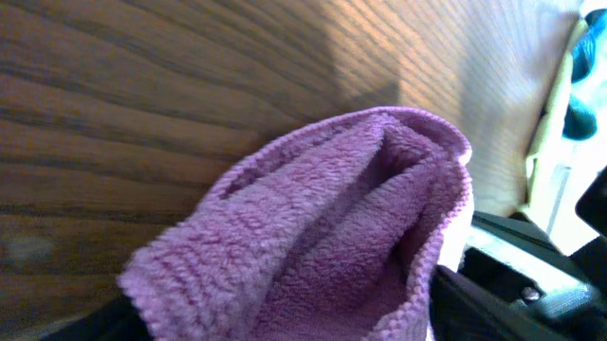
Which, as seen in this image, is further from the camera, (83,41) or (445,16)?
(445,16)

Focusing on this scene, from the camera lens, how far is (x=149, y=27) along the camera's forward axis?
0.07m

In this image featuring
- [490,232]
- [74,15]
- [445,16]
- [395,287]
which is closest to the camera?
[74,15]

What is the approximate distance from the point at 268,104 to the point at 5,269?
79 mm

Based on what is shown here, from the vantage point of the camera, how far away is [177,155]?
87 millimetres

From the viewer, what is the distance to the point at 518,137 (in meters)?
0.36

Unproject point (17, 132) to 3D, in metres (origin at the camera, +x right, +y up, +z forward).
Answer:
(-0.059, 0.008, 0.063)

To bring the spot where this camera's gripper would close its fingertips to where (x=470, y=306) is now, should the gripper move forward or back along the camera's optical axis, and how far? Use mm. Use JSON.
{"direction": "back", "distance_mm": 23}

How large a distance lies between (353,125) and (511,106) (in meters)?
0.27

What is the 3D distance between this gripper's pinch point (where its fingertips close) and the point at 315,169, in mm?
36

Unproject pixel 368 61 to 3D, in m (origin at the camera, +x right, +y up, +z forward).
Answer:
(0.027, 0.049, 0.136)

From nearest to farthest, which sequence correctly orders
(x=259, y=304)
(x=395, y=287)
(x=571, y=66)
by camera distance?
(x=259, y=304), (x=395, y=287), (x=571, y=66)

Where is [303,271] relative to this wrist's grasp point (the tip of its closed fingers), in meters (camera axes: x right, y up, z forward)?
(0.000, 0.000, 0.007)

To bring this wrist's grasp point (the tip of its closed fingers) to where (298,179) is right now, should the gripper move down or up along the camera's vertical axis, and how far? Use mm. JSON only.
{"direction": "up", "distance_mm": 31}

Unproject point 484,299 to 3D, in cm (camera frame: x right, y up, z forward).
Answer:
(4.1, -3.0, 7.0)

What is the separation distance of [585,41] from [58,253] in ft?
1.88

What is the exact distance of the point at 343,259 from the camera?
0.11 metres

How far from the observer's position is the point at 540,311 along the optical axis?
136 mm

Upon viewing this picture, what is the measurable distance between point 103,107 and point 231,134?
0.116 feet

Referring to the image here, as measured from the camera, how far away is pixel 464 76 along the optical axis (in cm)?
21.2

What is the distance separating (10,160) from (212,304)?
52 millimetres

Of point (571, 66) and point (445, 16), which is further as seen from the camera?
point (571, 66)

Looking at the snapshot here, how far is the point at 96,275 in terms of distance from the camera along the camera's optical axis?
79 mm

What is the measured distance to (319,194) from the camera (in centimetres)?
10.1

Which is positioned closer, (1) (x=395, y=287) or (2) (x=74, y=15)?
(2) (x=74, y=15)

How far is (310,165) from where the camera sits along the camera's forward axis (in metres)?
0.11

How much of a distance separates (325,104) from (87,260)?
92mm
